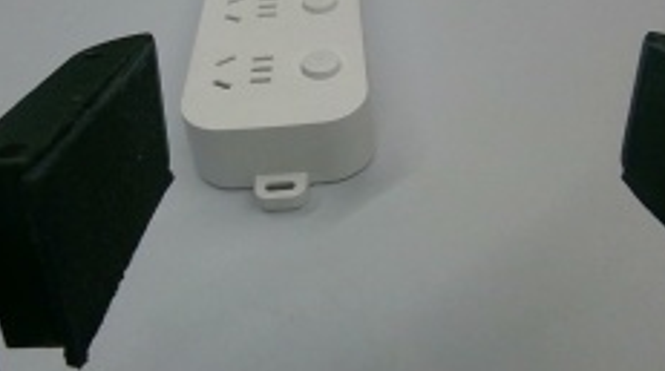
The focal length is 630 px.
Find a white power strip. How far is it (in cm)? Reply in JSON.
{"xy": [277, 116], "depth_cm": 21.9}
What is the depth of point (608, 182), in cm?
22.6
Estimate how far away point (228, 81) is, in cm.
23.5
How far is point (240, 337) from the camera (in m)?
0.192
